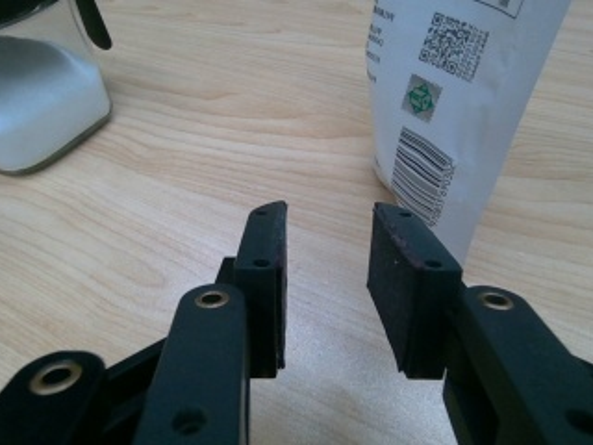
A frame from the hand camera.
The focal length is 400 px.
Subtracting the depth of the pouch located at (449, 102) from that of the jar located at (6, 91) gives 1.6 inches.
The estimated depth of pixel (36, 30) from the camera is 6.1 inches.
The Euclidean distance from the jar located at (6, 91) to pixel (36, 30) measures 1.2 inches.
In the real scene, pixel (492, 32) and the pouch located at (449, 102) are separated by 0.9 inches, point to point.
